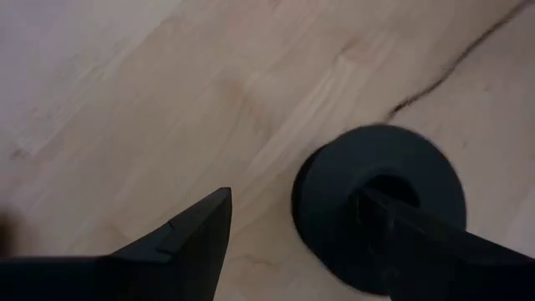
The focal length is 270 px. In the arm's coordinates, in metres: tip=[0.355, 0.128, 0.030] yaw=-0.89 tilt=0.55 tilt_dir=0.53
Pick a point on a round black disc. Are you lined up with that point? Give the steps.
Round black disc: pixel (377, 181)
Where the gripper would land: (294, 199)
Error right in the image ≈ 0.031 m
Error up in the image ≈ 0.007 m
Image right, in the arm's axes = (cos(yaw), sin(yaw)) = (cos(-0.89), sin(-0.89)) = (0.629, -0.777)
Image up, in the arm's axes = (-sin(yaw), cos(yaw)) = (0.777, 0.629)
Move = error right × image right + error up × image up = 0.031 × (0.629, -0.777) + 0.007 × (0.777, 0.629) = (0.025, -0.020) m
New position = tip + move = (0.355, 0.128) + (0.025, -0.020) = (0.380, 0.108) m
Distance to move = √(0.025² + (-0.020)²) = 0.032 m
Lined up (within 0.02 m)? 0.032 ≥ 0.02, so no
